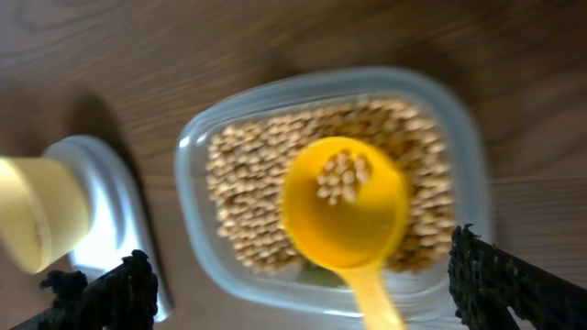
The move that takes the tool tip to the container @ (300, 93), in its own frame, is 0.2 inches right, 1.7 inches up and 2.9 inches forward.
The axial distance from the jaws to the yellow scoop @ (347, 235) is 2.2 inches.
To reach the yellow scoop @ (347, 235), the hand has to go right.
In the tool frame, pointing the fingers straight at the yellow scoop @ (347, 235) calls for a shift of 1.2 inches right and 1.1 inches down.
